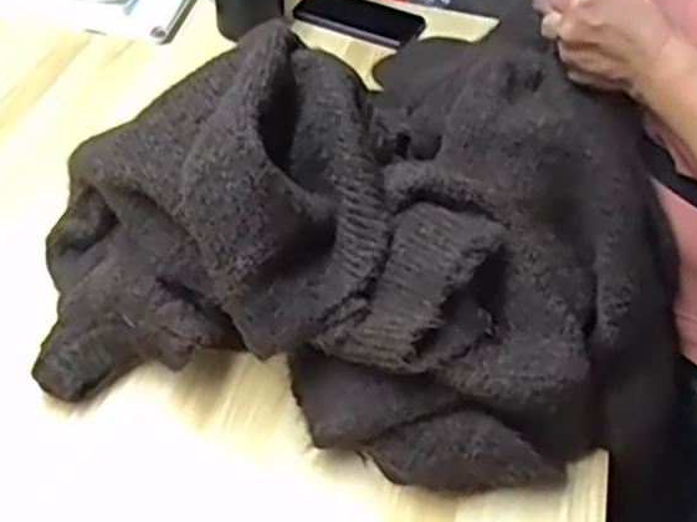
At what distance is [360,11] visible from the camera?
42.22 inches

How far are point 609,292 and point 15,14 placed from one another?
76.4cm

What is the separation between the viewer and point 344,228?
626 mm

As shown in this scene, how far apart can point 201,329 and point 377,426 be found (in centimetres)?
14.9

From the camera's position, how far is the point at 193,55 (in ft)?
3.28

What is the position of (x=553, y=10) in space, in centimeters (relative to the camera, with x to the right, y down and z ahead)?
(15.4, -18.7, 64.1)

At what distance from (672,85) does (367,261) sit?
24.4 cm

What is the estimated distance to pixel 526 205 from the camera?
0.65 meters

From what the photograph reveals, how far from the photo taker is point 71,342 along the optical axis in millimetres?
652

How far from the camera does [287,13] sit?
1.05 meters

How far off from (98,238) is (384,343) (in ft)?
0.90

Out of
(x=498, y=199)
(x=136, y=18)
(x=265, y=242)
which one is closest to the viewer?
(x=265, y=242)

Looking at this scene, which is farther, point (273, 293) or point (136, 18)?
point (136, 18)

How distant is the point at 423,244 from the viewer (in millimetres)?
605

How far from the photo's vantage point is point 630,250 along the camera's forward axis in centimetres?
63.8

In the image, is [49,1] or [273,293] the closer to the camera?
[273,293]

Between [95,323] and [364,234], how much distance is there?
0.725 ft

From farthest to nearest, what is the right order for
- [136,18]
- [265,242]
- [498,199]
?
[136,18] > [498,199] > [265,242]

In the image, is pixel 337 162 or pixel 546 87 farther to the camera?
pixel 546 87

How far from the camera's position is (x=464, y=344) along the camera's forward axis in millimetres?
604

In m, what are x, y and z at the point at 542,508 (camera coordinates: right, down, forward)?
(0.149, 0.191, 0.648)

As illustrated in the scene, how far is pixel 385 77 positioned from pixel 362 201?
16.56 inches

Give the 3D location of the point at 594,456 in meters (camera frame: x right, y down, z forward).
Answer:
(0.191, 0.152, 0.653)
